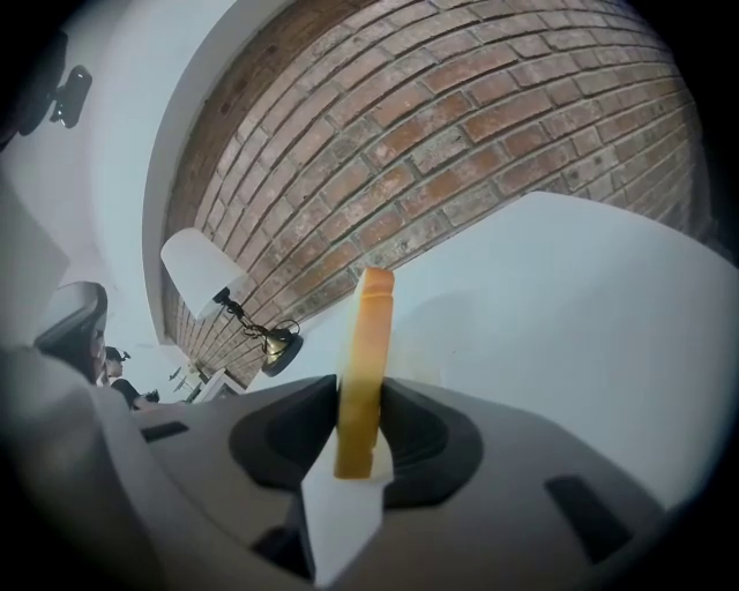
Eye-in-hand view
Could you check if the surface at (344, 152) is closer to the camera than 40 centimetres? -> Yes
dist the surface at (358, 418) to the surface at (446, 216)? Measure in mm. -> Estimated: 359 millimetres.
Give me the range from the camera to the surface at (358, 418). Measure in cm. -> Roughly 8.9 centimetres from the viewpoint.
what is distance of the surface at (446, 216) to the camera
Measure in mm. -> Maybe 314 millimetres.
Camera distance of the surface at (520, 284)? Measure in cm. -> Around 14.8 centimetres.
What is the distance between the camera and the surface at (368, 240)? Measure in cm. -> Looks like 37.4 centimetres.
